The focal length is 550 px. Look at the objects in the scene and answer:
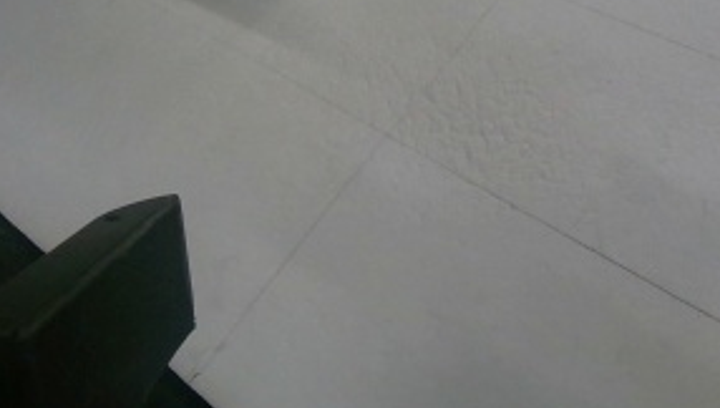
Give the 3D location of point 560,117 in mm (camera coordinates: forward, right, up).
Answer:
(197, 75, 32)

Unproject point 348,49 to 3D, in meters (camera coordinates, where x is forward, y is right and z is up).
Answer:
(0.230, -0.004, 0.065)

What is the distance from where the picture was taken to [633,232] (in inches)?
6.87

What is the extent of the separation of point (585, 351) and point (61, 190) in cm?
20.5

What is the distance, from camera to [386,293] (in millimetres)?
184

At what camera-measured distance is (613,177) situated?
18.4cm

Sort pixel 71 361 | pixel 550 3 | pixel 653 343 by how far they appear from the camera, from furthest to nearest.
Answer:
pixel 550 3 → pixel 653 343 → pixel 71 361

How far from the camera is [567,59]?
20.6 centimetres

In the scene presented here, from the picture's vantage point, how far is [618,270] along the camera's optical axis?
171mm

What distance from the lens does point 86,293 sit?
66 millimetres

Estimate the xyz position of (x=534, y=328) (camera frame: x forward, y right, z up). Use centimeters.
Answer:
(17.0, 5.5, -3.9)

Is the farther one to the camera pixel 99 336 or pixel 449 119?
pixel 449 119

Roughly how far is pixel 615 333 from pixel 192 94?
18.7 centimetres

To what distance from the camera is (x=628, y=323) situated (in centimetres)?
16.4

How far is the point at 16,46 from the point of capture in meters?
0.27

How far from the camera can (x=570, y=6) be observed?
0.22 m

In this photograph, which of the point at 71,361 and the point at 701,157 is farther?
the point at 701,157

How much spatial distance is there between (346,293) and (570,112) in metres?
0.10

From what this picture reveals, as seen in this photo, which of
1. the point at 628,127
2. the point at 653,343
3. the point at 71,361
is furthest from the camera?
the point at 628,127

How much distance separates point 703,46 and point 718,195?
0.06m

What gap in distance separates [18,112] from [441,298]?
0.20 meters

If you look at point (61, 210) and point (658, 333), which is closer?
point (658, 333)

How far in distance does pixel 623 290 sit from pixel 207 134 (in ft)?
0.54
